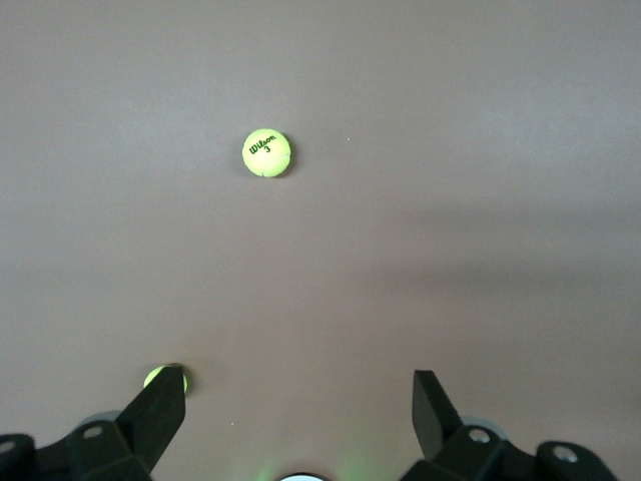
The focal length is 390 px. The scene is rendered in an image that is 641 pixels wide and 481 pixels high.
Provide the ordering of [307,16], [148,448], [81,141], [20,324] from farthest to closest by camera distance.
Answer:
[20,324] → [81,141] → [307,16] → [148,448]

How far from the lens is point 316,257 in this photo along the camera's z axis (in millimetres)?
634

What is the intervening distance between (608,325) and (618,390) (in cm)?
12.2

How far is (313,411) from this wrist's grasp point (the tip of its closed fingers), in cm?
57.3

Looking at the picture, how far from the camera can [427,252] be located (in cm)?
62.6

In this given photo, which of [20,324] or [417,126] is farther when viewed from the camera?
[20,324]

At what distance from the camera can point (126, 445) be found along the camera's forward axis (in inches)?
4.11

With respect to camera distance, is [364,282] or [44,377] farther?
[44,377]

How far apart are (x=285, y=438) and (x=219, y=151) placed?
0.514 meters

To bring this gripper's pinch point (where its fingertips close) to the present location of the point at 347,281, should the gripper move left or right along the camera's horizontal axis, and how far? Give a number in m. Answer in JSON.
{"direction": "right", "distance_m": 0.049}

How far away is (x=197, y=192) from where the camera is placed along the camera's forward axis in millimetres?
620

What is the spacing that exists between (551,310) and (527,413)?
192 mm

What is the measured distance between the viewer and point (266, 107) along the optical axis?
0.592 m

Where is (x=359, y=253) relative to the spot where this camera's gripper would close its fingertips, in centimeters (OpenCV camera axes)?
(6.8, -4.9, 46.6)

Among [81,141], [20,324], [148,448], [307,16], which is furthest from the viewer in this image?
[20,324]

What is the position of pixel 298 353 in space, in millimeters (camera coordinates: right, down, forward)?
(-42, 186, 667)

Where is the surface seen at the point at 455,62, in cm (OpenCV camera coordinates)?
(19.5, -26.9, 57.0)

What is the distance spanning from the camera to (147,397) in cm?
12.8

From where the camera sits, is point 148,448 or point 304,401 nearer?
point 148,448

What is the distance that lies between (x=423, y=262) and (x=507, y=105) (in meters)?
0.268

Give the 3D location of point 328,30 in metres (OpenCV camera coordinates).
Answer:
(0.006, -0.315, 0.567)

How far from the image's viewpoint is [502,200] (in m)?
0.607

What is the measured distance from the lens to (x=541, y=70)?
0.568 m

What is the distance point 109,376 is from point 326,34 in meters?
0.677

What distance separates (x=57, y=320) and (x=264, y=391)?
38.1 centimetres

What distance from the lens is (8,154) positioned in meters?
0.616

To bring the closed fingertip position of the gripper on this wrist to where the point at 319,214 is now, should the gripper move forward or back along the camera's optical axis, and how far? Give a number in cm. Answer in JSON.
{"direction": "forward", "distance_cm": 45.6}
